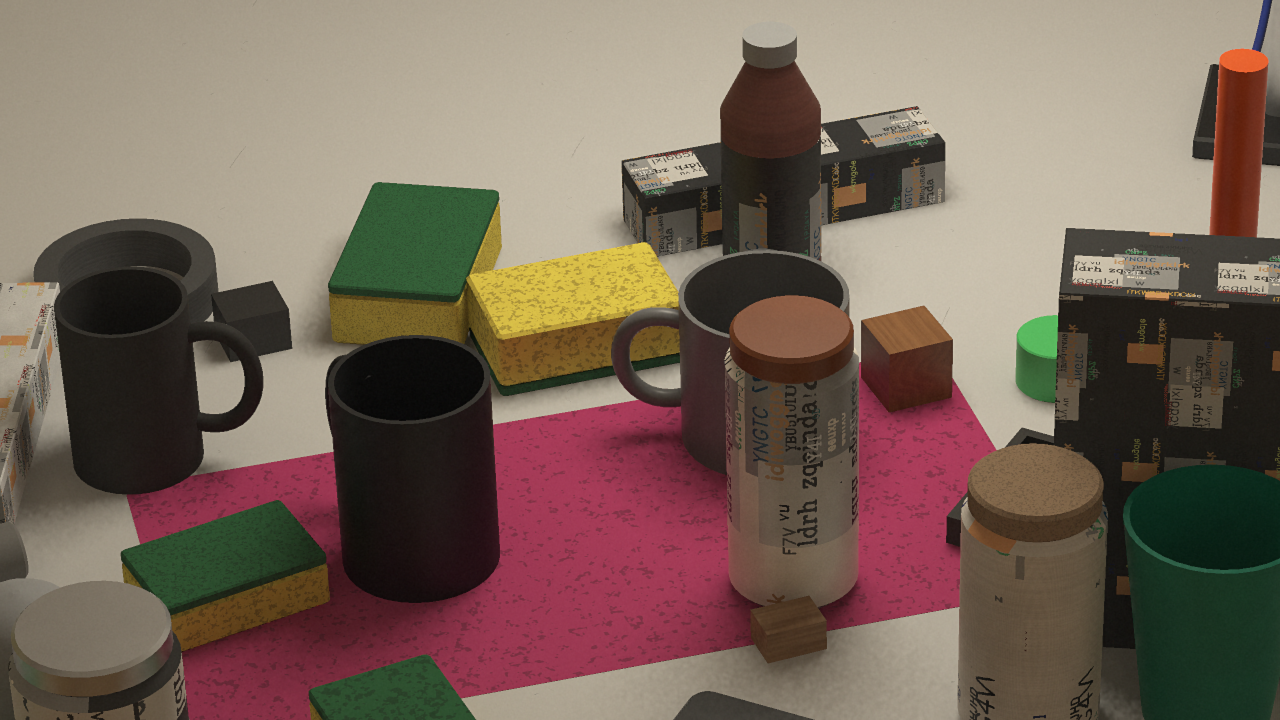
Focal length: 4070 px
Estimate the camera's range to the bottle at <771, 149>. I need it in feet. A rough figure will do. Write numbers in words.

Seven feet

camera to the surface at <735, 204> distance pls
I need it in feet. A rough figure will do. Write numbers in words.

Seven feet

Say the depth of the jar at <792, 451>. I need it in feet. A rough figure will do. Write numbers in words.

Seven feet

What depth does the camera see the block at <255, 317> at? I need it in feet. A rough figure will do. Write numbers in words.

Seven feet

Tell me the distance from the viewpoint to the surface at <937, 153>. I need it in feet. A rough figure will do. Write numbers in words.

Eight feet

